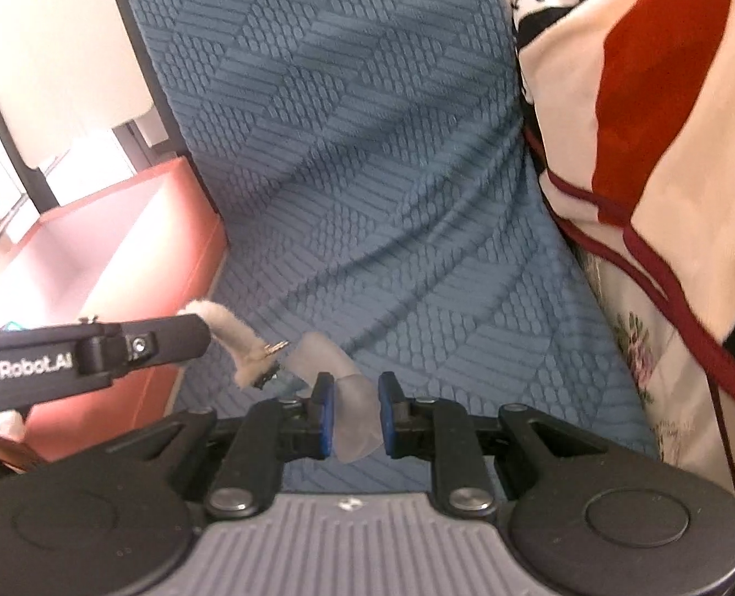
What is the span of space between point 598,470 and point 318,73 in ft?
1.241

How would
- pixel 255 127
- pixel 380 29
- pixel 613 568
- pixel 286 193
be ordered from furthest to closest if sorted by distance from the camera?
pixel 286 193, pixel 255 127, pixel 380 29, pixel 613 568

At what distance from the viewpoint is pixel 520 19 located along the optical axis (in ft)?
0.915

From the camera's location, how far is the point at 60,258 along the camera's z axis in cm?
49.6

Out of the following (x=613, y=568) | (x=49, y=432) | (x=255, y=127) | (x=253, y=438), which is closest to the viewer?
(x=613, y=568)

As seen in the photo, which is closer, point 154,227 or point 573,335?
point 573,335

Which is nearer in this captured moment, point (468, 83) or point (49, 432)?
point (49, 432)

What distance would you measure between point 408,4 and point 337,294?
276 mm

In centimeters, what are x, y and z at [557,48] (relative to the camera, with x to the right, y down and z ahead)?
(14.6, -18.6, 23.9)

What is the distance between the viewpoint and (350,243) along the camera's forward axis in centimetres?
39.8

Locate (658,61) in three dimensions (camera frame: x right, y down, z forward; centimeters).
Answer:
(16.4, -12.9, 15.2)

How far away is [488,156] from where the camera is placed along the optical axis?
1.221ft

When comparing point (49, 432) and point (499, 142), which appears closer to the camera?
point (49, 432)

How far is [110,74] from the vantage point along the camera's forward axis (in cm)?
34.1

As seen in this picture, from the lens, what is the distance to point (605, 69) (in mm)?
195

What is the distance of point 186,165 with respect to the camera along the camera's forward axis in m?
0.394

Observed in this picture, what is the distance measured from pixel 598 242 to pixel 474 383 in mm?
152

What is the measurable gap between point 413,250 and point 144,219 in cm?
25.3

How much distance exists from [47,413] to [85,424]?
0.036 m

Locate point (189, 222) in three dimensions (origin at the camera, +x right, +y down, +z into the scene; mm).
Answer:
(-188, -79, 395)

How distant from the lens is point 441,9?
0.950 ft

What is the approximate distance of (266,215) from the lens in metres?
0.443

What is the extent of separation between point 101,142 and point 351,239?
758 mm
